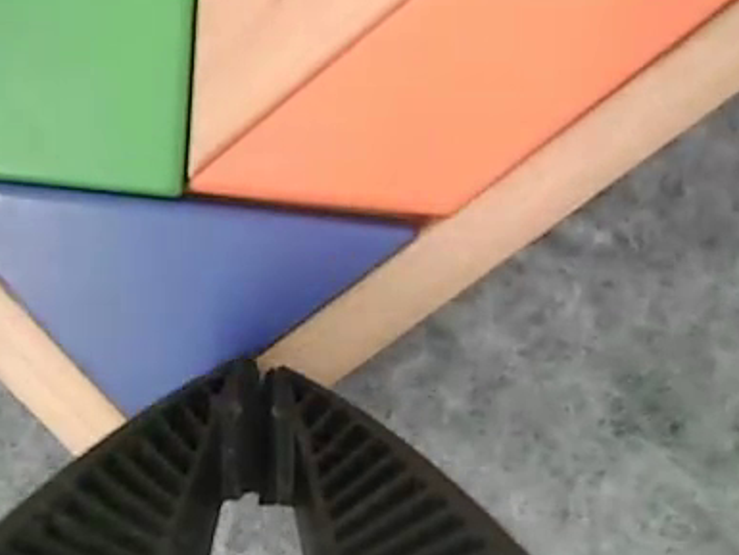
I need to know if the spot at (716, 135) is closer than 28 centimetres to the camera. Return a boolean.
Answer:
true
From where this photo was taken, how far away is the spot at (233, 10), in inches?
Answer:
I'd say 4.3 inches.
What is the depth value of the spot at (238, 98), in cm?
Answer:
11.2 centimetres or so.
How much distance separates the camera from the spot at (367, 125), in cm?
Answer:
That's 11.5 centimetres.
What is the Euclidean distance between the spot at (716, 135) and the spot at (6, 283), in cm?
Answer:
My estimate is 10.2 centimetres.
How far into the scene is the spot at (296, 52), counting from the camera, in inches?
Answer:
4.4 inches.
